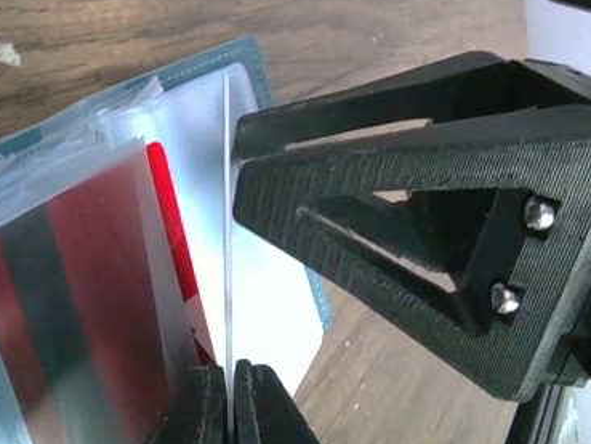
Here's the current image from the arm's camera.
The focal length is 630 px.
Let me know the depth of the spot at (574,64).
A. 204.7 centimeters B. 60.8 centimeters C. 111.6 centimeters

B

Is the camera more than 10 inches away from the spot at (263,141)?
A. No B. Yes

A

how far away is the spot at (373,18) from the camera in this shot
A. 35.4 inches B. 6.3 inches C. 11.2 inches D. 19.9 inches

C

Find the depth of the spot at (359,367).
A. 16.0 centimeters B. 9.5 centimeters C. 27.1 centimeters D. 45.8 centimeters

C

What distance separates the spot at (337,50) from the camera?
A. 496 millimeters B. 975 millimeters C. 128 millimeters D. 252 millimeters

D

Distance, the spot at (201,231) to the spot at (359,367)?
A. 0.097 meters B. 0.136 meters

B

